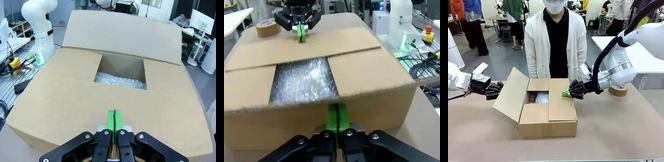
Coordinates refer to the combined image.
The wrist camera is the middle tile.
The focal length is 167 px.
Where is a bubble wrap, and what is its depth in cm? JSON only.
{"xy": [305, 79], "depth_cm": 27.9}
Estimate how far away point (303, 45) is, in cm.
37.1
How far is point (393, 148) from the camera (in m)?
0.085
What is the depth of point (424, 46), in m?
0.759
